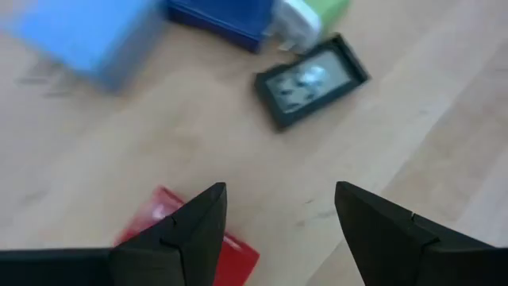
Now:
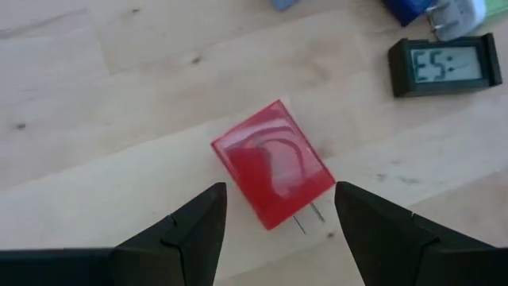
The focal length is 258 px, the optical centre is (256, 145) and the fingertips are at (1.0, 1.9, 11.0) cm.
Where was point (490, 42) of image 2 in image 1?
[341, 43]
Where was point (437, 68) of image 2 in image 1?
[305, 87]
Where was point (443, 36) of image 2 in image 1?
[298, 51]
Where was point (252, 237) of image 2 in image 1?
out of view
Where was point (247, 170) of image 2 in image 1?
out of view
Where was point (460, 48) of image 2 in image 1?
[317, 58]
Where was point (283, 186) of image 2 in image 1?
out of view
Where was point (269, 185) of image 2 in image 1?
out of view
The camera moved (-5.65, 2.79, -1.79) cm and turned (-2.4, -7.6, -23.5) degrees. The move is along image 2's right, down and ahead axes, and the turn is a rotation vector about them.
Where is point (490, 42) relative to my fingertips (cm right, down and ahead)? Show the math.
Same point in image 1: (341, 43)
Lens distortion: small
Corrected for the turn = (341, 43) rotated by (2.4, 7.6, 23.5) degrees = (421, 77)
Shift in x = 421 − 490 = -69 px
Pixels from centre = 421 − 256 = 165 px
Depth = (focal length × move right − pixels from centre × move ahead) ÷ shift = (258 × (-5.65) − 165 × (-1.79)) ÷ (-69) = (-1457.7 − (-295.35)) ÷ (-69) = -1162.35 ÷ (-69) = 16.8 cm
Right of the camera ≈ 15.4 cm
Down from the camera ≈ -6.8 cm
From the fingertips = (right, down, depth) − fingertips = (15.4, -6.8, 16.8) − (1.0, 1.9, 11.0) = (14.4, -8.7, 5.8) cm
Between the fingers? no
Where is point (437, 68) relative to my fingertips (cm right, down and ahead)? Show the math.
Same point in image 1: (305, 87)
Lens distortion: small
Corrected for the turn = (305, 87) rotated by (2.4, 7.6, 23.5) degrees = (364, 106)
Shift in x = 364 − 437 = -73 px
Pixels from centre = 364 − 256 = 108 px
Depth = (focal length × move right − pixels from centre × move ahead) ÷ shift = (258 × (-5.65) − 108 × (-1.79)) ÷ (-73) = (-1457.7 − (-193.32)) ÷ (-73) = -1264.38 ÷ (-73) = 17.3 cm
Right of the camera ≈ 12.3 cm
Down from the camera ≈ -5.3 cm
From the fingertips = (right, down, depth) − fingertips = (12.3, -5.3, 17.3) − (1.0, 1.9, 11.0) = (11.3, -7.2, 6.3) cm
Between the fingers? no
